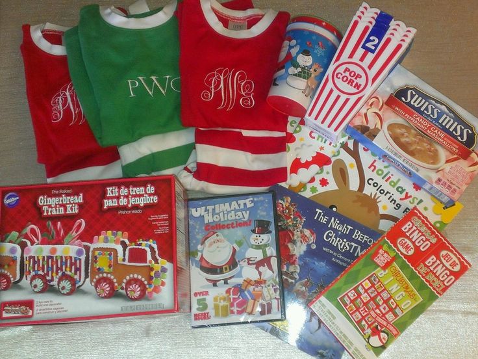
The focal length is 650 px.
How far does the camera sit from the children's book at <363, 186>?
around 1029 mm

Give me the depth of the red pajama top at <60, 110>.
around 1011 mm

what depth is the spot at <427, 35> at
around 1081 mm

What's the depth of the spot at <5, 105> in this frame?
around 1088 mm

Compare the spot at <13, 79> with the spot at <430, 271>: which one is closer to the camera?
the spot at <430, 271>

